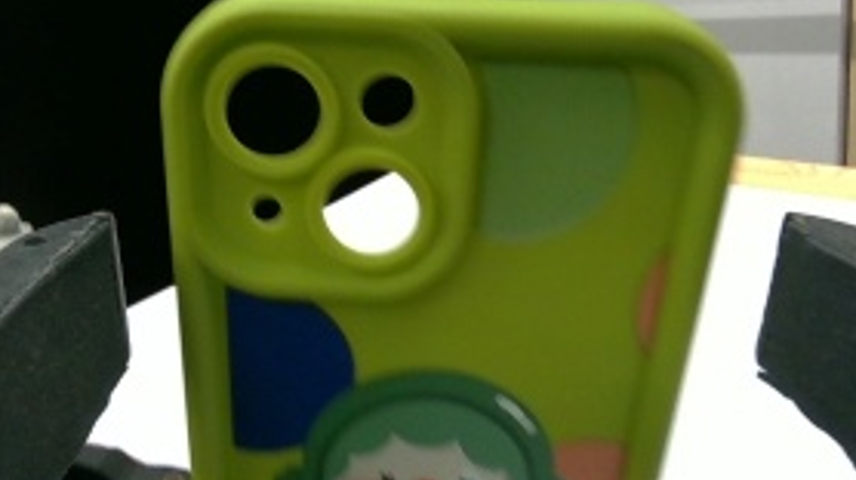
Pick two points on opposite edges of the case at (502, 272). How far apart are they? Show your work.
True size ≈ 6.3 cm
Edges: (177, 272), (703, 272)
Size in the image = 703 − 177 = 526 px
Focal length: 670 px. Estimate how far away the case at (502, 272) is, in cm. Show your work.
Depth = focal length × true size ÷ size in the image = 670 × 6.3 ÷ 526 = 8.0 cm
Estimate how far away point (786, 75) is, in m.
1.378
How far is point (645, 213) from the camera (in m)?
0.077
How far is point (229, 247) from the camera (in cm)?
8.1
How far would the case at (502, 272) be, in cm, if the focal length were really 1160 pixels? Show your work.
Depth = focal length × true size ÷ size in the image = 1160 × 6.3 ÷ 526 = 13.9 cm
